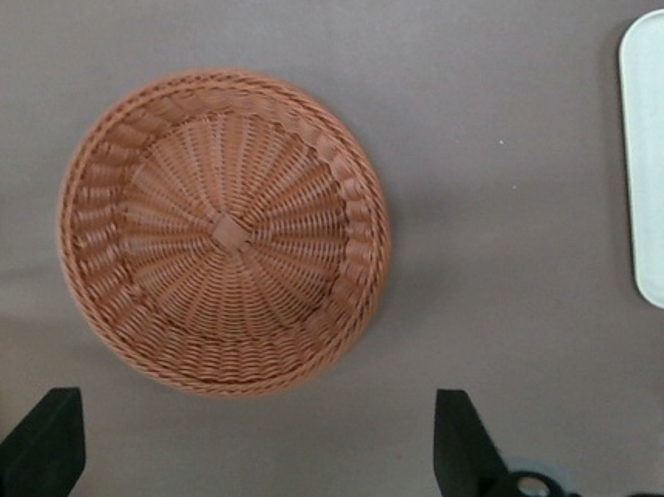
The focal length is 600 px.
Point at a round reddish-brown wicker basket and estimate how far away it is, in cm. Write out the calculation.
Pixel: (227, 229)
Opposite edges: (59, 233), (388, 233)
Apparent size = 388 − 59 = 329 px
True size ≈ 29.0 cm
Depth = focal length × true size ÷ apparent size = 600 × 29.0 ÷ 329 = 52.9 cm
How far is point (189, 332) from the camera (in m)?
0.582
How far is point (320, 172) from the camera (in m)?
0.541
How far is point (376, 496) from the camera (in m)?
0.618
